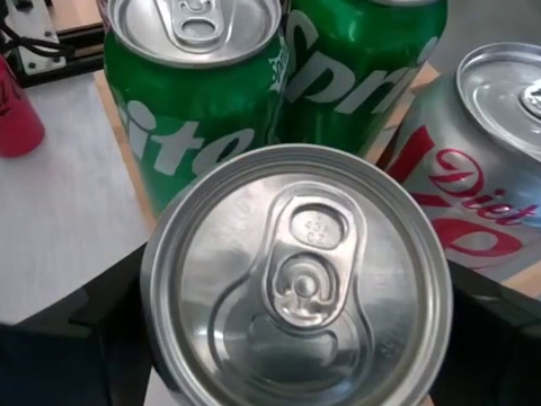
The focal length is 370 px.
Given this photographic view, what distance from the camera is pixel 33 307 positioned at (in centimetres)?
32.7

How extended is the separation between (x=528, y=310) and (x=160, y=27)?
11.4 centimetres

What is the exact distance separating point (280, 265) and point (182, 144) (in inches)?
2.50

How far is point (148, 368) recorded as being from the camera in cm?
8.3

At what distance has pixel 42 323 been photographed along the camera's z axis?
5.8 centimetres

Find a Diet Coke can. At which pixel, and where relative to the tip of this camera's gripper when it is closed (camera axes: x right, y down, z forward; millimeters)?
(503,147), offset (60, -34, -6)

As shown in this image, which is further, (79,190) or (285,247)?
(79,190)

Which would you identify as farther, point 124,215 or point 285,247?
point 124,215

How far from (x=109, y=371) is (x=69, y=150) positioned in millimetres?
418

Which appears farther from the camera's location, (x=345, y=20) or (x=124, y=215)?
(x=124, y=215)

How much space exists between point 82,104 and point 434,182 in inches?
18.00

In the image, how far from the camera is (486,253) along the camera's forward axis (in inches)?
4.89

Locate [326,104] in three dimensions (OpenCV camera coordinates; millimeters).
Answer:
(24, -44, 165)

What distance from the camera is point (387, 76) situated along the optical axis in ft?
0.493

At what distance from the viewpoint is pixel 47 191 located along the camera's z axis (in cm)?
38.6

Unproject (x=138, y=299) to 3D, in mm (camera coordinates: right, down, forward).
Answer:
(-28, 20, 76)

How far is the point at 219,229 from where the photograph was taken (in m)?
0.079

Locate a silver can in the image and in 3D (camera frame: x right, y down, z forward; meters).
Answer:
(299, 271), at (0.006, 0.014, 0.075)

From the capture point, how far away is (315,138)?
0.185m
